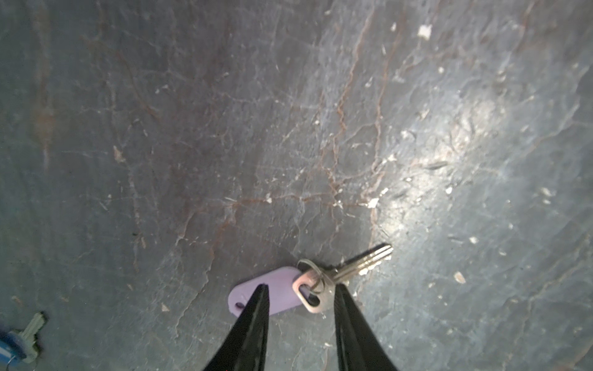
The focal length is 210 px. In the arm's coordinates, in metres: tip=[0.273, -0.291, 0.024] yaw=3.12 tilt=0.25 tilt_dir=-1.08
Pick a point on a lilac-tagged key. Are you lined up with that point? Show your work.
Lilac-tagged key: at (279, 280)
Going straight down, the gripper lands at: (301, 276)
Error right in the image ≈ -0.013 m
Error up in the image ≈ -0.003 m
Image right, in the arm's axes = (cos(yaw), sin(yaw)) = (cos(3.12), sin(3.12)) = (-1.000, 0.022)
Image up, in the arm's axes = (-sin(yaw), cos(yaw)) = (-0.022, -1.000)
Move = error right * image right + error up * image up = -0.013 * (-1.000, 0.022) + (-0.003) * (-0.022, -1.000) = (0.013, 0.003) m
Target = tip + move = (0.273, -0.291) + (0.013, 0.003) = (0.286, -0.288) m
Length of the move = sqrt(0.013^2 + 0.003^2) = 0.013 m
Lined up (within 0.02 m)? 0.013 < 0.02, so yes
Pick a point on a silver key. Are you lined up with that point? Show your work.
Silver key: at (313, 285)
Going straight down, the gripper lands at: (301, 276)
Error right in the image ≈ 0.006 m
Error up in the image ≈ -0.005 m
Image right, in the arm's axes = (cos(yaw), sin(yaw)) = (cos(3.12), sin(3.12)) = (-1.000, 0.022)
Image up, in the arm's axes = (-sin(yaw), cos(yaw)) = (-0.022, -1.000)
Move = error right * image right + error up * image up = 0.006 * (-1.000, 0.022) + (-0.005) * (-0.022, -1.000) = (-0.006, 0.005) m
Target = tip + move = (0.273, -0.291) + (-0.006, 0.005) = (0.267, -0.286) m
Length of the move = sqrt((-0.006)^2 + 0.005^2) = 0.008 m
Lined up (within 0.02 m)? 0.008 < 0.02, so yes
